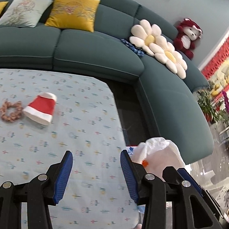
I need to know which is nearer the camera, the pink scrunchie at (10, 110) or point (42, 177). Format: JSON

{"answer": "point (42, 177)"}

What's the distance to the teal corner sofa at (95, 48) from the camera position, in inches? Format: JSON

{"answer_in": 31.7}

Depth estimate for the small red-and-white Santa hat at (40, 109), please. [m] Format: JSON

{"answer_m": 0.296}

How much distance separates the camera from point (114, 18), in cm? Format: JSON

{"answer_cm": 105.0}

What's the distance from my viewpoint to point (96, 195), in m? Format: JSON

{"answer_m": 0.266}

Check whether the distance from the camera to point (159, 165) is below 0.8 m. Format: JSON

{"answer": true}

